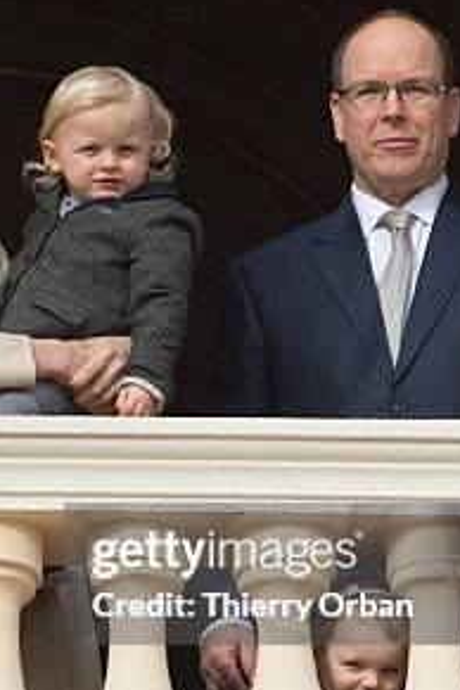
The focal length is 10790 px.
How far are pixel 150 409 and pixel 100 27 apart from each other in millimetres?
10479

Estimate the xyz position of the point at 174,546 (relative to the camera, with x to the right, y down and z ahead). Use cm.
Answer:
(-7, 27, 1435)

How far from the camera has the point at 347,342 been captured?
15.7 metres

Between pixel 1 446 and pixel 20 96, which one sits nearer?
pixel 1 446

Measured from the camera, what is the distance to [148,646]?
14.2 m

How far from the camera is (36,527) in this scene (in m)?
14.4

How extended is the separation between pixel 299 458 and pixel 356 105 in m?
1.67

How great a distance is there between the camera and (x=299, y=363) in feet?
51.4

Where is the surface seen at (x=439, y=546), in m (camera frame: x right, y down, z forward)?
(0.28, 0.27, 14.40)

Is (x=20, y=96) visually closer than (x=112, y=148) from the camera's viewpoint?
No

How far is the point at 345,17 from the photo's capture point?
84.3 feet

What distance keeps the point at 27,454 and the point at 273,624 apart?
0.40 metres

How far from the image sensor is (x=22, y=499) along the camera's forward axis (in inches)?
564

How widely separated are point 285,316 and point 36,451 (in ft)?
4.80

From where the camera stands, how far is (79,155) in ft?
51.2

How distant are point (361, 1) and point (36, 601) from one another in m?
11.2

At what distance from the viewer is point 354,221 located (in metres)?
16.0

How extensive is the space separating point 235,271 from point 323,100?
9.70 metres

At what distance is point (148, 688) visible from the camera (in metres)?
14.2

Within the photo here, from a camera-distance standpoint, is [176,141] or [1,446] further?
[176,141]

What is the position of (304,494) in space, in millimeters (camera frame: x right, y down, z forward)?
(99, 199, 14373)
